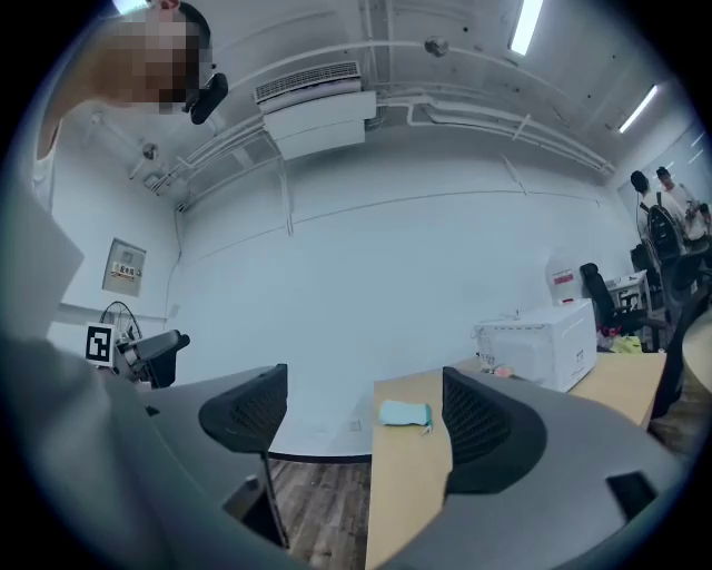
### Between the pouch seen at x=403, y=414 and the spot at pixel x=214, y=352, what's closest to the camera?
the pouch seen at x=403, y=414

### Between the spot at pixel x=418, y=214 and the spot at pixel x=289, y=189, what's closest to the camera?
the spot at pixel x=418, y=214

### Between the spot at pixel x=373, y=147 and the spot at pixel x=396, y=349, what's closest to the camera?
the spot at pixel x=396, y=349

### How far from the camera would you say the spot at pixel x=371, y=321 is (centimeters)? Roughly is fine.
123 centimeters

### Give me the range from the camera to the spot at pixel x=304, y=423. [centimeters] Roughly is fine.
110 centimeters

